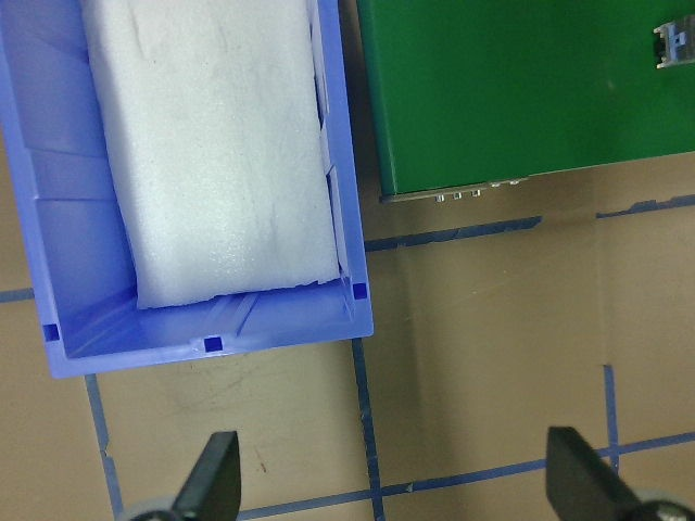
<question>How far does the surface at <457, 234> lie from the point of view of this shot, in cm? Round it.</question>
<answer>46 cm</answer>
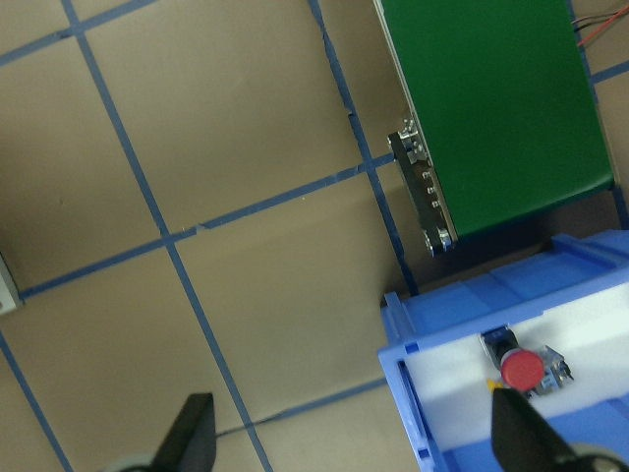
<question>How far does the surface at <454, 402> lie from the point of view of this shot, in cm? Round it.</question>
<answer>51 cm</answer>
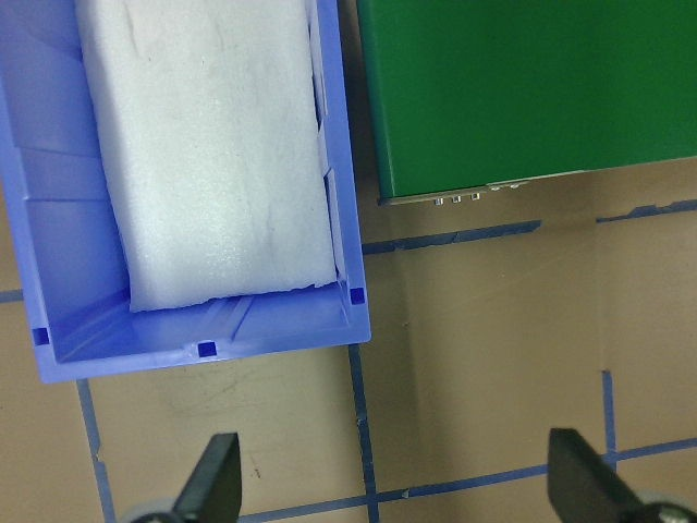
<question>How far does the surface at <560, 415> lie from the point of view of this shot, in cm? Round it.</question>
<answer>49 cm</answer>
